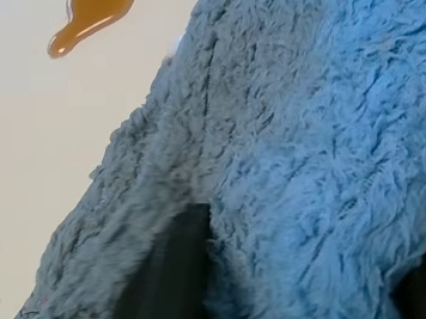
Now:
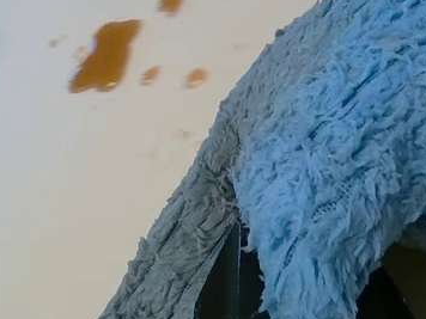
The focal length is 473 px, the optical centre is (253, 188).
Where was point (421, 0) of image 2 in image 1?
moved
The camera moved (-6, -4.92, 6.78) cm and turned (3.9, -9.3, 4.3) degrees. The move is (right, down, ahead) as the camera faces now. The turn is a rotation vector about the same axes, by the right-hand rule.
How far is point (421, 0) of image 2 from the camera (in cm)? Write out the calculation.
In image 1: it moved, so can't triangulate
Depth ≈ 9.1 cm
